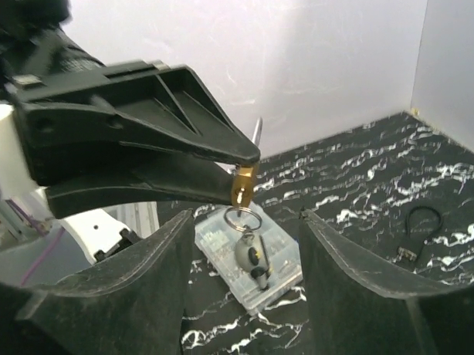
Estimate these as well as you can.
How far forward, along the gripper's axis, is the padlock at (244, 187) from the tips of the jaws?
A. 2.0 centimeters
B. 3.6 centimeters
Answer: B.
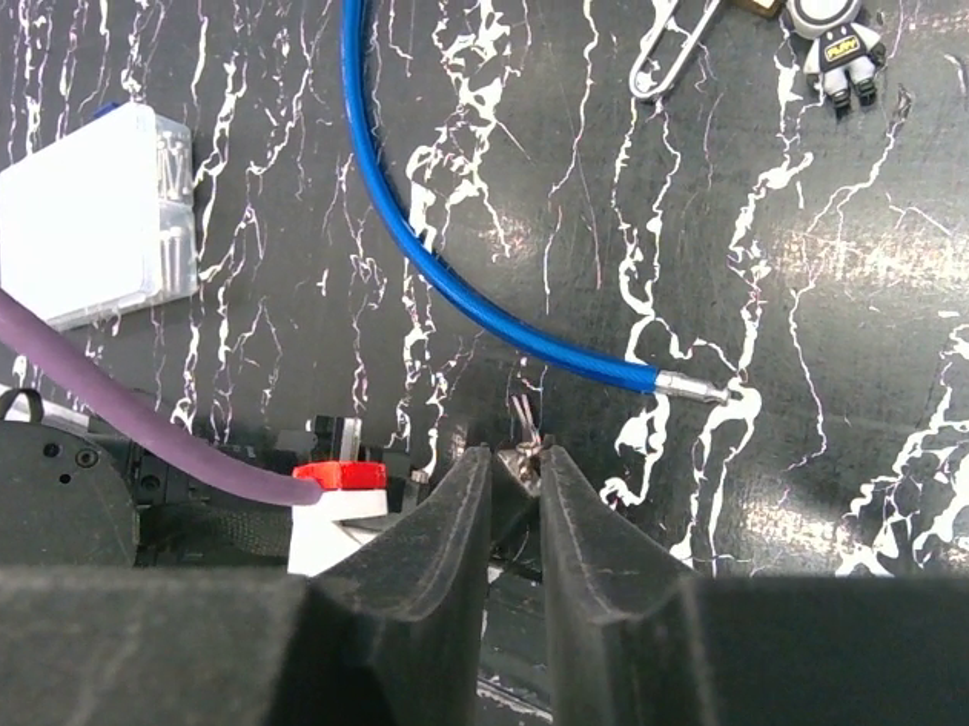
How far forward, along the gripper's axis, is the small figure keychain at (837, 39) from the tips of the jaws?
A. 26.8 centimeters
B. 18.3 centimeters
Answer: B.
